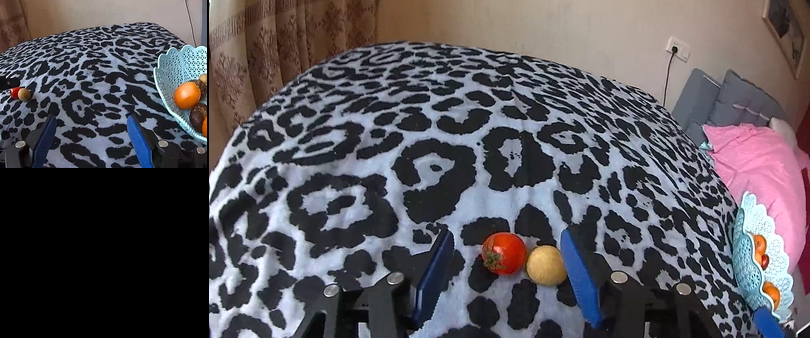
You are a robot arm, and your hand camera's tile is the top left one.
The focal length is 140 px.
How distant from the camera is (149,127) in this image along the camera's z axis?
17.0 centimetres

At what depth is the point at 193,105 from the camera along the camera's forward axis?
15.9 centimetres

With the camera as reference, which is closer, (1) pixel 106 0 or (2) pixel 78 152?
(2) pixel 78 152

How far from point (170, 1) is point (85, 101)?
1195mm

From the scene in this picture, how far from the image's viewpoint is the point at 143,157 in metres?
0.08

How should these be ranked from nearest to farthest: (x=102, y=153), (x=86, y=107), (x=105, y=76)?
(x=102, y=153), (x=86, y=107), (x=105, y=76)

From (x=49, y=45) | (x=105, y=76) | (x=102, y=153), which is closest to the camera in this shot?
(x=102, y=153)

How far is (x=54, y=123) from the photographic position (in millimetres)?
107

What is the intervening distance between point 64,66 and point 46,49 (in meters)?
0.17

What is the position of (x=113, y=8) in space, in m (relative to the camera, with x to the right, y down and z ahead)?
(0.098, -0.633, 1.029)

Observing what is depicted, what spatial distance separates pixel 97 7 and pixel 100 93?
3.406ft

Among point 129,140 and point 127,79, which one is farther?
point 127,79

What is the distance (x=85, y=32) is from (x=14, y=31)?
3.250ft

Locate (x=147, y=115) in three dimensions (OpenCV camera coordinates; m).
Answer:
(0.063, 0.045, 0.186)

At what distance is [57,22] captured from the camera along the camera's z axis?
3.688 feet

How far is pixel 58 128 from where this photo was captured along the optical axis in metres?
0.19

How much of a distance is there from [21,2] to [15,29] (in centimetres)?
28.3

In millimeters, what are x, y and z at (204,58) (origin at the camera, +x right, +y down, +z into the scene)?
(206, -49, 220)

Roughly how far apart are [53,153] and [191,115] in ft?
0.61

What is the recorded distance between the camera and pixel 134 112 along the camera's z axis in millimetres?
194

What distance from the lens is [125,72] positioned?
274 mm

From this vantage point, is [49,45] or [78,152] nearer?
[78,152]

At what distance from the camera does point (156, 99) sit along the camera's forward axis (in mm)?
207
